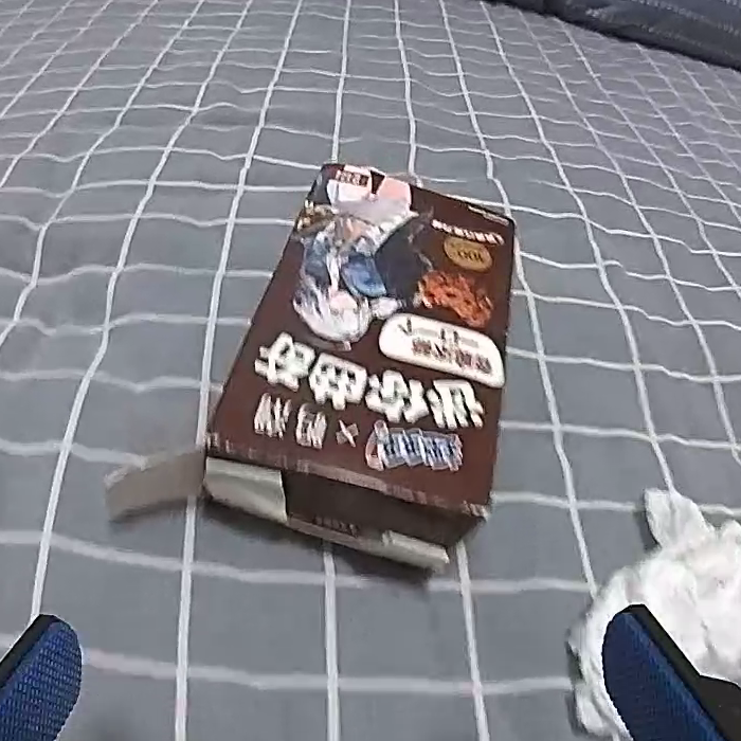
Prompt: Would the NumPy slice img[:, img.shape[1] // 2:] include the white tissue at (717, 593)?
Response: Yes.

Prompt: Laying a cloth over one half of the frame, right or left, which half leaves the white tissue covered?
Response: Right.

